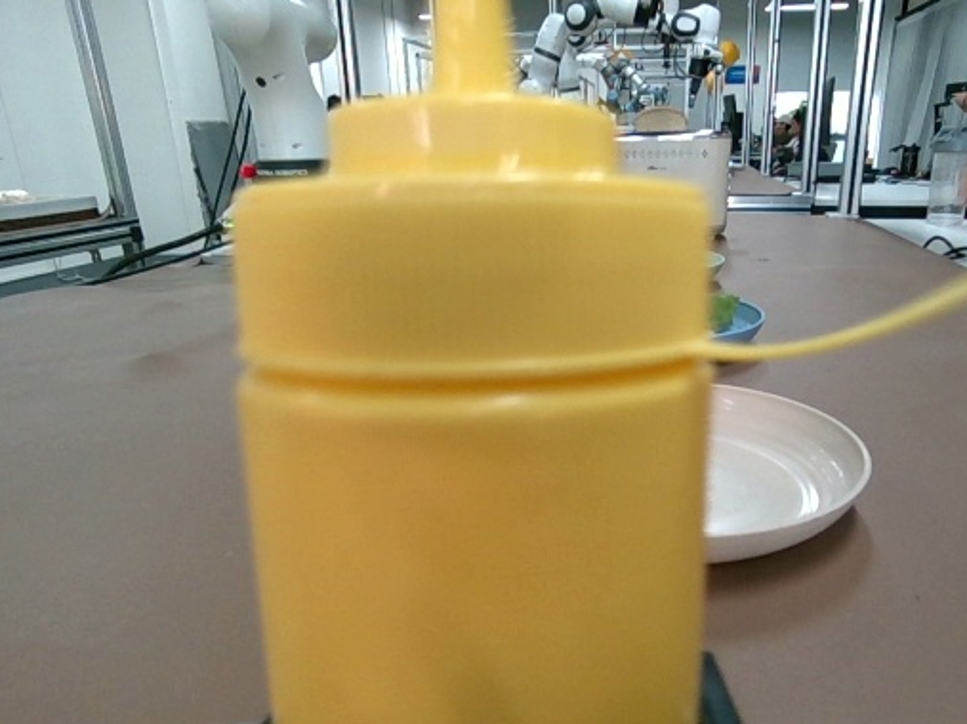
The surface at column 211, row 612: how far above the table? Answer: 0.0 cm
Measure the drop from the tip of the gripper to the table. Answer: 5.8 cm
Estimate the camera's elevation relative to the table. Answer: 17.0 cm
